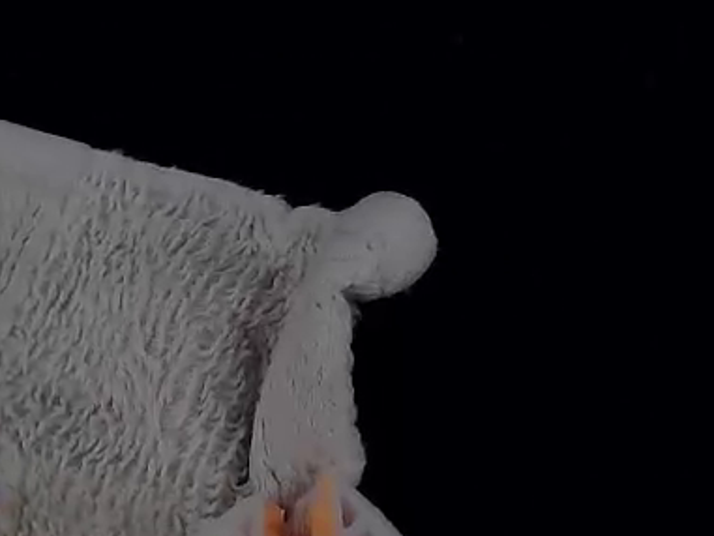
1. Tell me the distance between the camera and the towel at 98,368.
0.124 m.
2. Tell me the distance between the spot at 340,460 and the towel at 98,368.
0.032 m.
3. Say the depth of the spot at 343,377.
0.120 m.
